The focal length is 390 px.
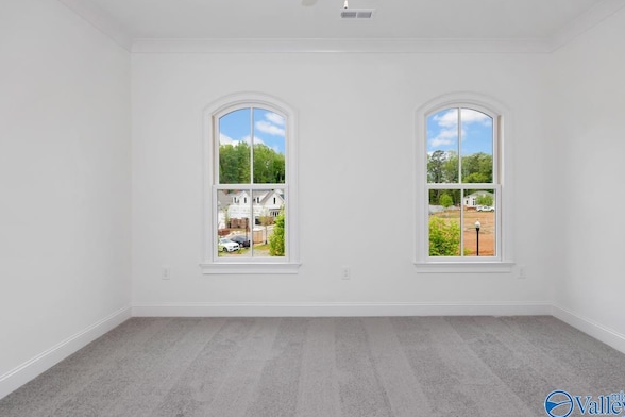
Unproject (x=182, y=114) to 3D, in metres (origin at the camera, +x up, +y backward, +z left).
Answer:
(1.01, -4.20, 1.40)

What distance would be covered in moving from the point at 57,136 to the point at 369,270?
3.09m

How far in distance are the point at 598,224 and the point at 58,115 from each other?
4649 millimetres

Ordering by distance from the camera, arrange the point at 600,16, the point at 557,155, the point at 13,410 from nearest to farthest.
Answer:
the point at 13,410 → the point at 600,16 → the point at 557,155

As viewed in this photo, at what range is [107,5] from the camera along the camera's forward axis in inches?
135

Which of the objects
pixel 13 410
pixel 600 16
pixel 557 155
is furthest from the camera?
pixel 557 155

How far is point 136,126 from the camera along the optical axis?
4.20m

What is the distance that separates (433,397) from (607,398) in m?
1.10

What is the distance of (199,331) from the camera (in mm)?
3766

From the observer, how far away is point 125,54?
4.08 meters

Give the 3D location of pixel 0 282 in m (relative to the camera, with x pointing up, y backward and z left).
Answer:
(-0.47, -2.53, 2.00)

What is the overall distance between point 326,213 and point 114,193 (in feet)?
7.06

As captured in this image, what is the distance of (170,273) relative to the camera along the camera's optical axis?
423cm

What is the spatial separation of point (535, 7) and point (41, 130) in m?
4.17

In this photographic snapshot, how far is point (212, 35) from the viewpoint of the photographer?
4.03m

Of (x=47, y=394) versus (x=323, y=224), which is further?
(x=323, y=224)

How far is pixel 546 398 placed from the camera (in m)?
2.50

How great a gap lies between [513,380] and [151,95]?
4.20 m

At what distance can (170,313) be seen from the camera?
4221mm

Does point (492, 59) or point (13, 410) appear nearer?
point (13, 410)

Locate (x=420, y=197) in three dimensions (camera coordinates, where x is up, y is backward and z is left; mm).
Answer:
(121, -4204, -1156)

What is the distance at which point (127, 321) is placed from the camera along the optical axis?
4.07 meters

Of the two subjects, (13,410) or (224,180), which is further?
(224,180)
